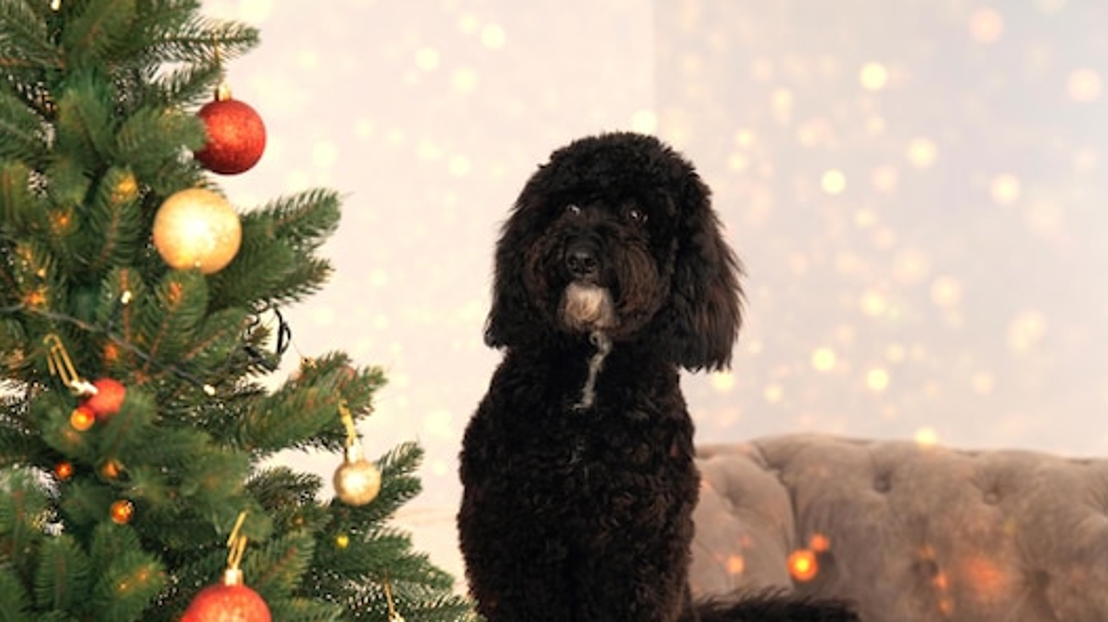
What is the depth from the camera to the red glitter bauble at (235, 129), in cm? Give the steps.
Edge pixels: (227, 93), (227, 176)
True size across the line of sight ≈ 7.5 cm
Size in the image = 176 − 93 = 83 px
Focal length ≈ 1430 px
Distance from the camera = focal length × true size ÷ size in the image = 1430 × 7.5 ÷ 83 = 129.2 cm
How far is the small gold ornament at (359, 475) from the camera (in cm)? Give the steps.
Edge pixels: (356, 443), (356, 507)
True size across the line of sight ≈ 5.8 cm
Size in the image = 507 − 443 = 64 px
Distance from the camera = focal length × true size ÷ size in the image = 1430 × 5.8 ÷ 64 = 129.6 cm
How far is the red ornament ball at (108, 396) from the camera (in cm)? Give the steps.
Edge pixels: (105, 377), (105, 419)
True size across the line of sight ≈ 3.3 cm
Size in the image = 419 − 377 = 42 px
Distance from the camera = focal length × true size ÷ size in the image = 1430 × 3.3 ÷ 42 = 112.4 cm
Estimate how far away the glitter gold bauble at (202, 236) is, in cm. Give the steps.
Edge pixels: (151, 232), (242, 232)
True size across the line of sight ≈ 7.3 cm
Size in the image = 242 − 151 = 91 px
Distance from the camera = focal length × true size ÷ size in the image = 1430 × 7.3 ÷ 91 = 114.7 cm
